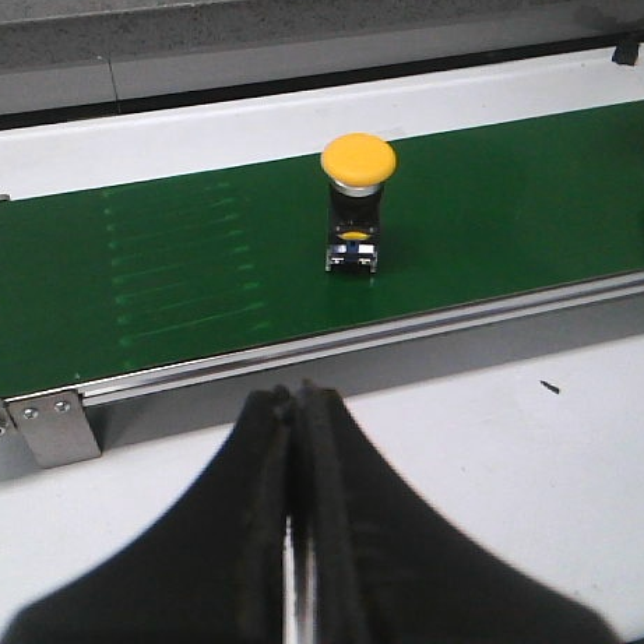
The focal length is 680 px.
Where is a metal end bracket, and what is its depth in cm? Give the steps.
Location: (55, 426)
Edge pixels: (26, 440), (86, 417)
Size in the image = √((86 - 26)² + (440 - 417)²) = 64 px
Real size ≈ 3.4 cm
Depth = focal length · real size / size in the image = 680 · 3.4 / 64 = 36.1 cm
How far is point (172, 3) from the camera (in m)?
0.545
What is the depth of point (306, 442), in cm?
10.1
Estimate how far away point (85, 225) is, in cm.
41.9
